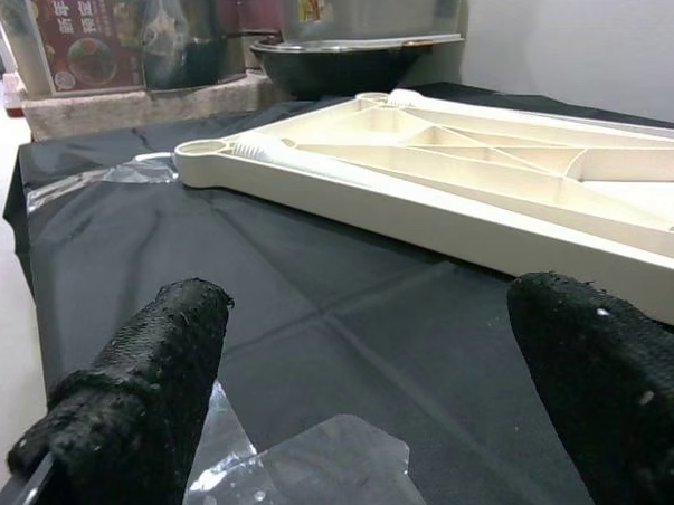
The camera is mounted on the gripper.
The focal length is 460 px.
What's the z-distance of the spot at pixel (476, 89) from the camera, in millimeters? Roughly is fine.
about 910mm
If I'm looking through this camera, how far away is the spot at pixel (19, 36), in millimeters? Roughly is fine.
about 877mm
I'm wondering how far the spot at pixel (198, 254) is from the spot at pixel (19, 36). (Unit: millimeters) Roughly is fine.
about 846mm
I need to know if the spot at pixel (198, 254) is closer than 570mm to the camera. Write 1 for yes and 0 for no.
1
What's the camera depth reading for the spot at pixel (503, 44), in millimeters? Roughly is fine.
about 870mm
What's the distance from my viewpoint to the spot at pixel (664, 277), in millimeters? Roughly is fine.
about 254mm
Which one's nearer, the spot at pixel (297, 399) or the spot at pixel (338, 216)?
the spot at pixel (297, 399)
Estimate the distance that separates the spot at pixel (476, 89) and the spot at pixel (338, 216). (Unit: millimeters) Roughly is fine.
about 663mm
